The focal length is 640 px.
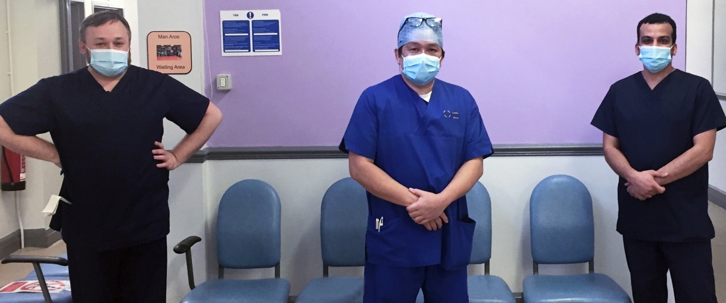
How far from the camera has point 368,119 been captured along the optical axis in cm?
213

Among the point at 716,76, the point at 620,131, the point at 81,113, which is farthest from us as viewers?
the point at 716,76

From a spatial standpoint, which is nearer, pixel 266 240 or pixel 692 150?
pixel 692 150

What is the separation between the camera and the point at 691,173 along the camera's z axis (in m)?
2.38

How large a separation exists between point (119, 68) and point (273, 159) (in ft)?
3.41

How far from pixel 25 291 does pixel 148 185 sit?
2.51 ft

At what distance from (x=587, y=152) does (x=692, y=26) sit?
732 millimetres

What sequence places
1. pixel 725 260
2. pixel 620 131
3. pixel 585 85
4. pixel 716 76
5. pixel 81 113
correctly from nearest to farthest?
pixel 81 113
pixel 620 131
pixel 585 85
pixel 725 260
pixel 716 76

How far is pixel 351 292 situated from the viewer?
8.62ft

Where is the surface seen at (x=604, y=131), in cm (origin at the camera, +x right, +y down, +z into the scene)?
(98, -8, 259)

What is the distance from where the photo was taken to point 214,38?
2982mm

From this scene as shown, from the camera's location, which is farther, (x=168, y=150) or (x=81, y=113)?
(x=168, y=150)

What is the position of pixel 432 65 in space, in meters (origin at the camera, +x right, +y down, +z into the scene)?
(0.23, -0.29, 2.13)

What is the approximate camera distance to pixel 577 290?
2.57m

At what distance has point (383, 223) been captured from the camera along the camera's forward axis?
212cm

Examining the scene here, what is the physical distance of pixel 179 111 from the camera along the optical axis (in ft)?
7.50

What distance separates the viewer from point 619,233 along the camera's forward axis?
2.77 meters

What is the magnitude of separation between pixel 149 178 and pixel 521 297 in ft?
6.08

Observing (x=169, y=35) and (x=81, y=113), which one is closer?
(x=81, y=113)

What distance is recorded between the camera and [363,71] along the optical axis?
2.99 metres

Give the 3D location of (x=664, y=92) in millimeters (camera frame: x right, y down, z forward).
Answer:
(1139, -223, 2414)

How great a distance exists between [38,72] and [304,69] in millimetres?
2584

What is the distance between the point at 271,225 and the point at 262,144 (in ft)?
1.39
